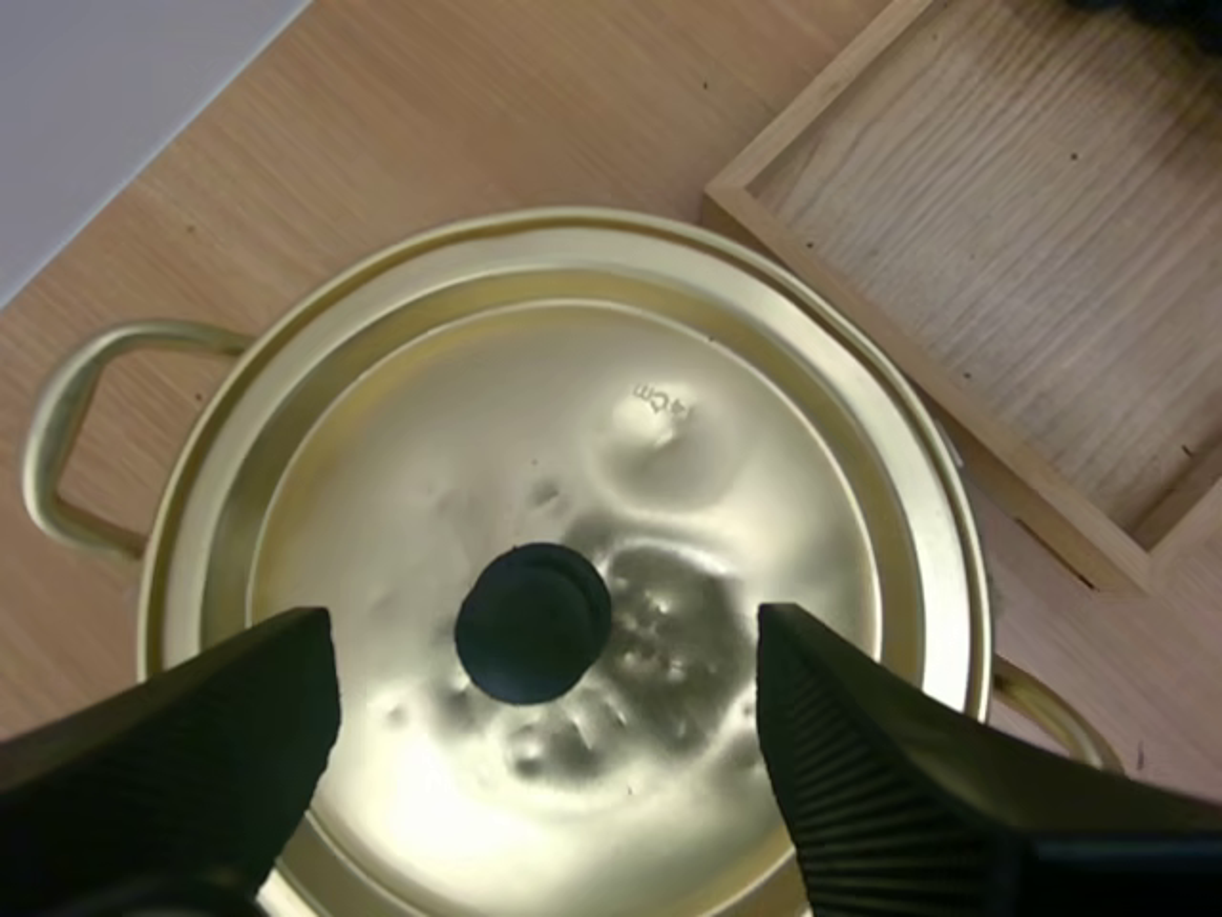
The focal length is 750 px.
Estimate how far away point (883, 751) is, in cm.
7.1
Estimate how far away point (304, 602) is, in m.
0.155
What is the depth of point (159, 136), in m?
0.239
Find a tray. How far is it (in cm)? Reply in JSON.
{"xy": [990, 180], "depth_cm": 21.9}
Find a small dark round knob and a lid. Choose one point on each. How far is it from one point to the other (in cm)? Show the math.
Small dark round knob: pixel (531, 625), depth ≈ 12.1 cm
Lid: pixel (600, 383), depth ≈ 15.7 cm
Offset in the image plane ≈ 4.4 cm
Depth offset = 15.7 - 12.1 = 3.6 cm
Distance = √(offset in the image plane² + depth offset²) = √(4.4² + 3.6²) = 5.7 cm
